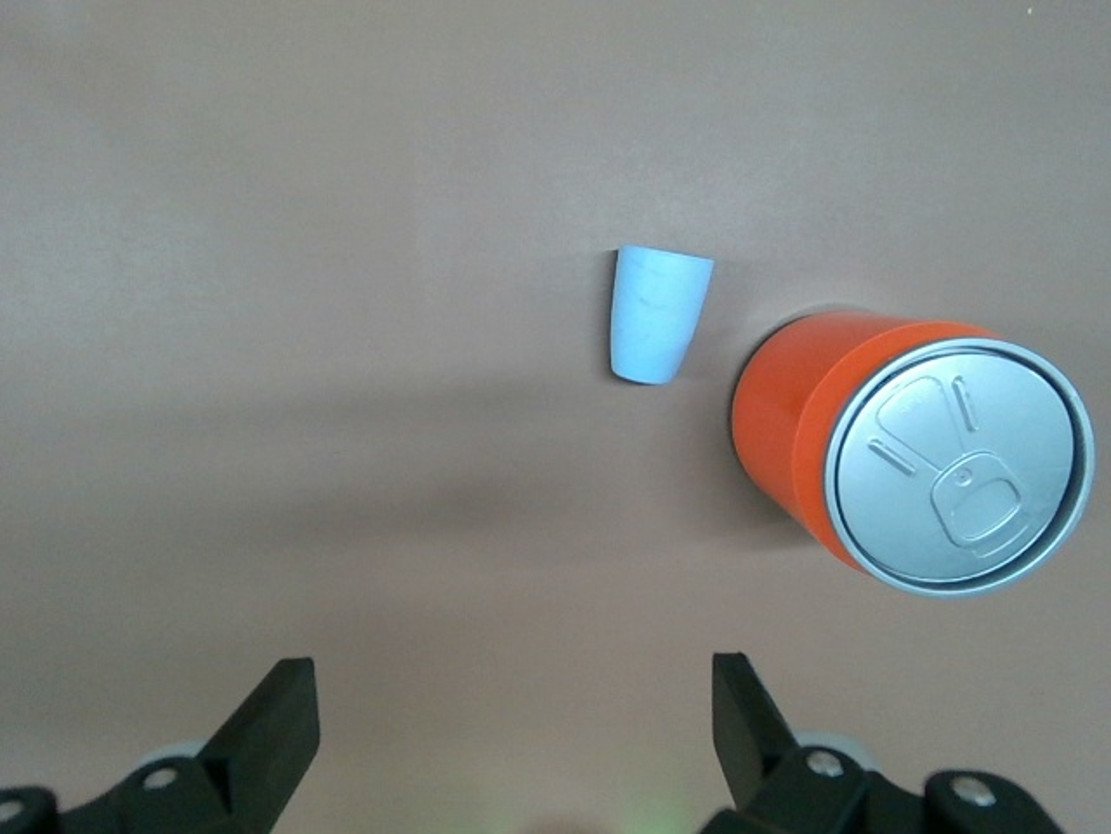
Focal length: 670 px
real length of the small light-blue cup at (658, 313): 112 mm
required jaw opening for the small light-blue cup at (658, 313): 70 mm
the large orange can at (867, 452) distance from viewpoint: 408 mm
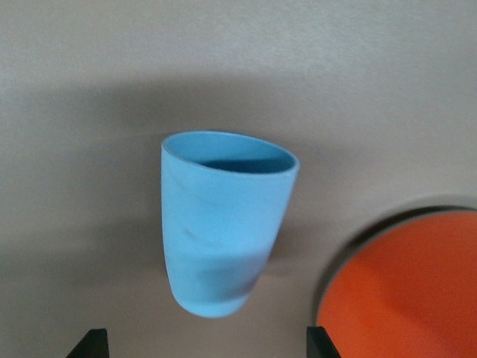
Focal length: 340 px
real length of the cup at (223, 222): 121 mm
required jaw opening for the cup at (223, 222): 71 mm
the can at (425, 292) distance from viewpoint: 176 mm
